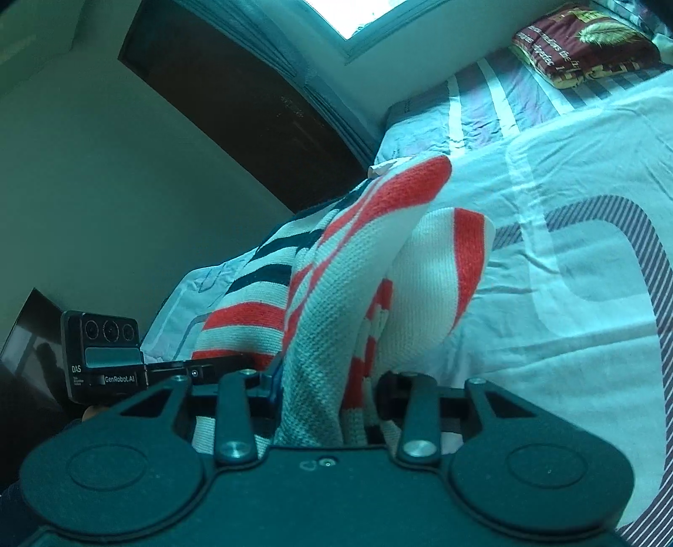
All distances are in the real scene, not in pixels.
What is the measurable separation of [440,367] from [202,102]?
242.1cm

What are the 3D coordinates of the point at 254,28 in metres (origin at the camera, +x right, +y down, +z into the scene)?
(-0.409, -1.420, 1.250)

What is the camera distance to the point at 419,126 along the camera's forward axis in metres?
1.188

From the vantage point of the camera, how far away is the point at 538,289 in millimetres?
188

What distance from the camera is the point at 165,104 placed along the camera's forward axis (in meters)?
1.919

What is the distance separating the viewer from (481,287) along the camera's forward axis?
226 millimetres

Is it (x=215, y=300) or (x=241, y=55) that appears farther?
(x=241, y=55)

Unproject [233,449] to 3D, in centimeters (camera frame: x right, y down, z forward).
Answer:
(-2.1, 3.6, 6.1)

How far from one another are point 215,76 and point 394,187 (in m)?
2.258

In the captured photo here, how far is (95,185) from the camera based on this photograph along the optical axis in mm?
1584

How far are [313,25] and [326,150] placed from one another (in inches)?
34.49

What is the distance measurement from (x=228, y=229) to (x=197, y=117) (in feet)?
3.097

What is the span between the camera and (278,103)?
177.4 cm

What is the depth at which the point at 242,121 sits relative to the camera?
1.965m

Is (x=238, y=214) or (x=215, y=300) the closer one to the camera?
(x=215, y=300)

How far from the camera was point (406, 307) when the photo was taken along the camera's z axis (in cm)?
12.3

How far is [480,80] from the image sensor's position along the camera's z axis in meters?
1.071

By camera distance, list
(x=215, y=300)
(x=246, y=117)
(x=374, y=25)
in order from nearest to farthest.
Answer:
(x=215, y=300) < (x=374, y=25) < (x=246, y=117)

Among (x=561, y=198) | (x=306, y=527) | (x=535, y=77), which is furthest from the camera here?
(x=535, y=77)

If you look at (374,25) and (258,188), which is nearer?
(374,25)

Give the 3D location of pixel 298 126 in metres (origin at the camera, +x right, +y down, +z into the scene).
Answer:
(-0.205, -1.069, 1.892)

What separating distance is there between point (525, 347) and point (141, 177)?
232.6cm

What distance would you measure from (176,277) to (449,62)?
6.942ft
